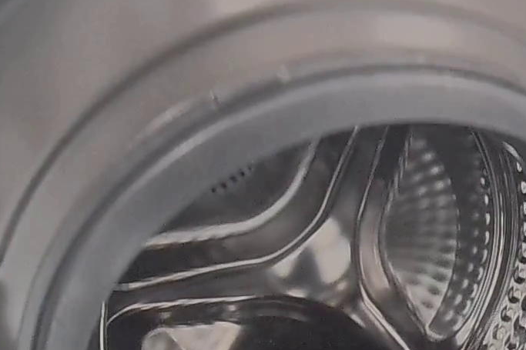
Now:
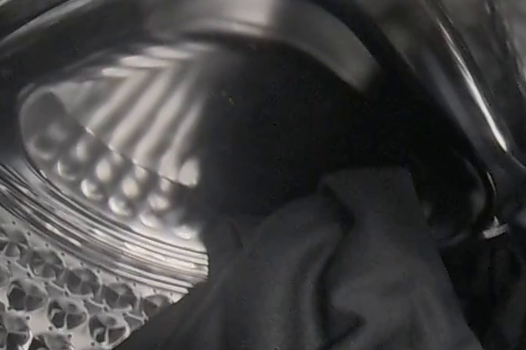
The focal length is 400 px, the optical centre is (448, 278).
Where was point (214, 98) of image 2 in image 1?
[261, 342]
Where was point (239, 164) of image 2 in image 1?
out of view
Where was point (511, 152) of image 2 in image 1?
out of view
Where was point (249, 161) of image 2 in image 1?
out of view
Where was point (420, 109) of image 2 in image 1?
[365, 344]
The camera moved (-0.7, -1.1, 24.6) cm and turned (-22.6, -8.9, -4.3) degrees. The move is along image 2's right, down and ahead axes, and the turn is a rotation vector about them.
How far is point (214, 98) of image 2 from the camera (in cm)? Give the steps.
Same point in image 1: (261, 342)
Lens distortion: too large to triangulate
Depth ≈ 19.9 cm
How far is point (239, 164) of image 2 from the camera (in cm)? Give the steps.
Same point in image 1: out of view, so can't triangulate
Depth ≈ 23.6 cm
